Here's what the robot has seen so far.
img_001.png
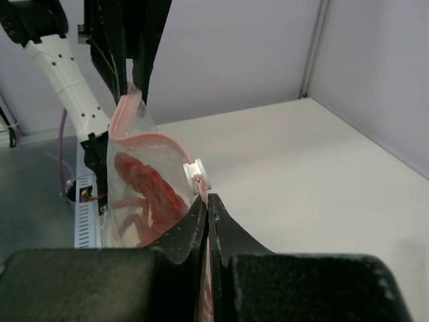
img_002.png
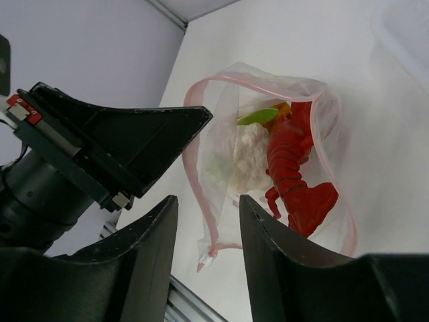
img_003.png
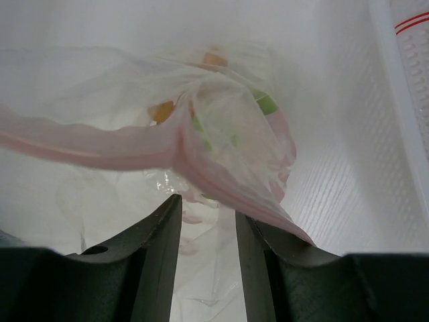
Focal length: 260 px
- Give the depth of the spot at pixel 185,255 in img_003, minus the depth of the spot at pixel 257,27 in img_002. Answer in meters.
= -0.259
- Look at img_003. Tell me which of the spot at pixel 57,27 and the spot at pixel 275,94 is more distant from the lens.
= spot at pixel 57,27
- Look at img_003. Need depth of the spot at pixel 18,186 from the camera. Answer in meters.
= 0.409
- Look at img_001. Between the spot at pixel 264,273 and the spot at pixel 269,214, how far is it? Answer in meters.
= 0.563
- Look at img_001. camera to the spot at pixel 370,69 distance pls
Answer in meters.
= 0.775
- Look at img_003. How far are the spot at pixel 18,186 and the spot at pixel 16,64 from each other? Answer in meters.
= 0.186
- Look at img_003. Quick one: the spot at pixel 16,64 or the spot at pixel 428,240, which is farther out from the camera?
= spot at pixel 16,64
